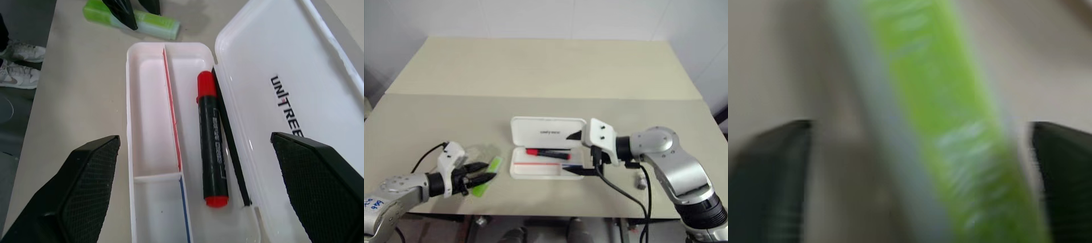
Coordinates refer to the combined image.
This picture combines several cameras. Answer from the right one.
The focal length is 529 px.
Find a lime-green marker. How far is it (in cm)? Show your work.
Position in the image: (953, 174)
Edge pixels: (905, 214), (1022, 172)
Apparent size = sqrt((1022 - 905)^2 + (214 - 172)^2) = 124 px
Real size ≈ 2.3 cm
Distance from the camera = focal length * real size / apparent size = 529 * 2.3 / 124 = 9.8 cm
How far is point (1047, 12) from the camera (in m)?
0.137
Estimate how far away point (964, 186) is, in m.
0.092
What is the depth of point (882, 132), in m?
0.097
